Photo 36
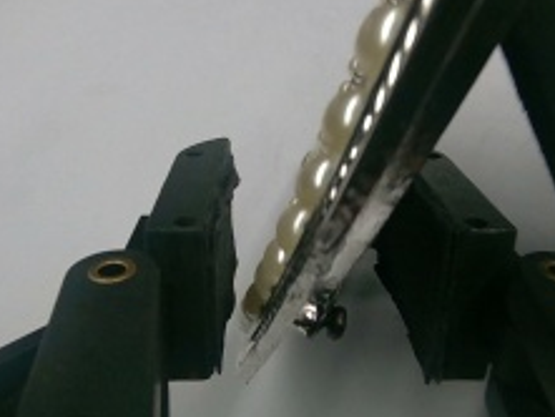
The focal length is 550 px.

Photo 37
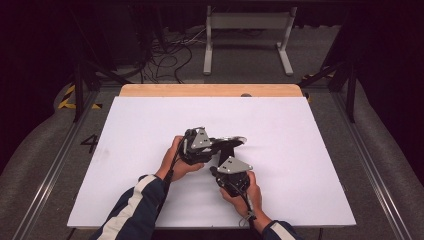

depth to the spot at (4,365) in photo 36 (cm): 7
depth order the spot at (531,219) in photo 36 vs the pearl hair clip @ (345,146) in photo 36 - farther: spot at (531,219) in photo 36
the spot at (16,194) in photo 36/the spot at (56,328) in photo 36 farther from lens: spot at (16,194) in photo 36
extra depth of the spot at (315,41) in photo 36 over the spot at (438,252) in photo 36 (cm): 15
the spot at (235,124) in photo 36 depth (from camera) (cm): 22
